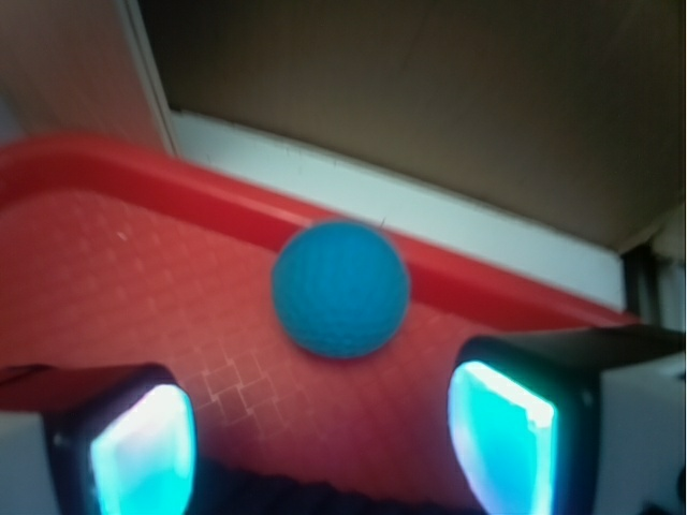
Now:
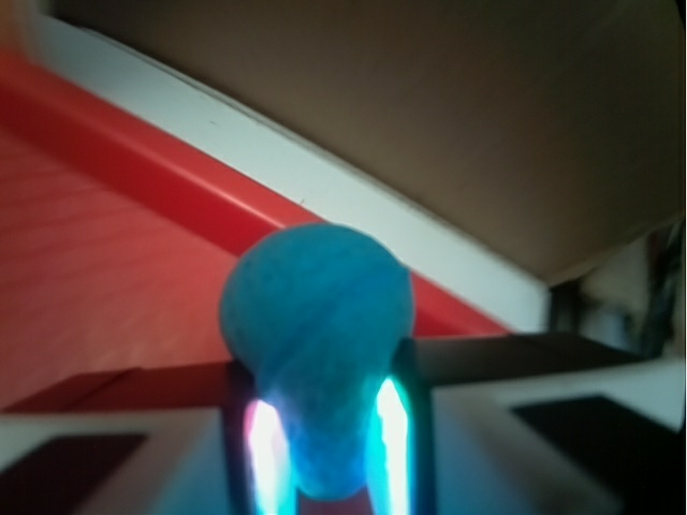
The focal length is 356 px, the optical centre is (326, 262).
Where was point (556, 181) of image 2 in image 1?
[606, 162]
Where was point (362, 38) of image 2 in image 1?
[414, 81]
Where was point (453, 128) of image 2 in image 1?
[504, 135]
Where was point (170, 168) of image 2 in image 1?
[289, 218]
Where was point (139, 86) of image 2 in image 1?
[237, 152]
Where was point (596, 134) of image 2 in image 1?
[632, 117]
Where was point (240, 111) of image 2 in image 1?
[319, 154]
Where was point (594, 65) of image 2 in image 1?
[617, 64]
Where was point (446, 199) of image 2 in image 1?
[508, 193]
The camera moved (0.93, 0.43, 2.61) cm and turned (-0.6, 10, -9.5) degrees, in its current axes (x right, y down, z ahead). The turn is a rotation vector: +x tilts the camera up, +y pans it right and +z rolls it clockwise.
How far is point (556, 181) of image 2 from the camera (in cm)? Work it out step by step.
In image 1: (606, 162)
Lens distortion: too large to triangulate
Depth by eye ≈ 11.6 cm
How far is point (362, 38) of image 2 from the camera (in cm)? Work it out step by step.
In image 1: (414, 81)
Lens distortion: too large to triangulate
Depth by eye ≈ 10.0 cm
